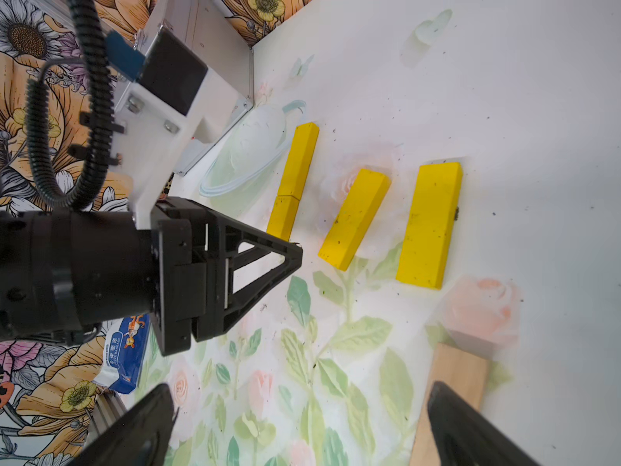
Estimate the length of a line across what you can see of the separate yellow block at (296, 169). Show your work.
Actual span ~ 9.2 cm
Opposite edges: (289, 195), (309, 122)
Span in the image = sqrt((309 - 289)**2 + (195 - 122)**2) = 76 px
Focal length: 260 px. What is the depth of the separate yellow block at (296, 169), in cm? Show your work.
Distance from the camera = focal length * actual span / span in the image = 260 * 9.2 / 76 = 31.5 cm
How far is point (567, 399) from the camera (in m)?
0.14
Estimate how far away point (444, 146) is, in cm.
22.2
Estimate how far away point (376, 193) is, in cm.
24.0
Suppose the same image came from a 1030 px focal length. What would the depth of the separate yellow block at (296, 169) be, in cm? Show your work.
Distance from the camera = focal length * actual span / span in the image = 1030 * 9.2 / 76 = 124.7 cm
